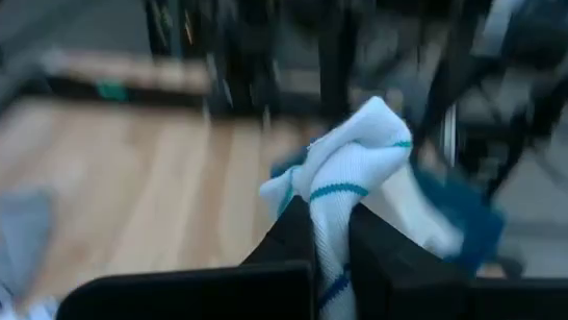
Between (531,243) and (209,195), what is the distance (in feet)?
5.599

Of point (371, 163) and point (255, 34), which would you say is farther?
point (255, 34)

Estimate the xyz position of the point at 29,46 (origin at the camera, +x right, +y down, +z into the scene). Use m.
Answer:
(-1.752, -0.784, 2.394)

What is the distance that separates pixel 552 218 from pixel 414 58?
171.4 cm

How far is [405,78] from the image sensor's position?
55.2 centimetres

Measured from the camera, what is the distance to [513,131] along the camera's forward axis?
0.642 meters

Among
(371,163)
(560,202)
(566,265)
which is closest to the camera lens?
(371,163)

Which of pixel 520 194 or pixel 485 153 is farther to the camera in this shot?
pixel 520 194

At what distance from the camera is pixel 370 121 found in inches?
4.09

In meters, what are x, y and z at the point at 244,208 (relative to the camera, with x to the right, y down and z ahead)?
(-0.051, 0.065, 0.452)

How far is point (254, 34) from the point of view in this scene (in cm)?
52.7

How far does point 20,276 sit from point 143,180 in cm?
16.5

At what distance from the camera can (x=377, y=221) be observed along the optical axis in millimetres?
84

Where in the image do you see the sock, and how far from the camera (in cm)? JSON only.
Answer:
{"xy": [368, 150], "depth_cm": 10.3}

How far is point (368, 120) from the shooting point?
104 mm

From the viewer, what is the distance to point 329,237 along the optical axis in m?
0.076

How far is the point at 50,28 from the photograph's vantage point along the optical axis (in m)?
2.649

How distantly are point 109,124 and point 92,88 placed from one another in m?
0.108
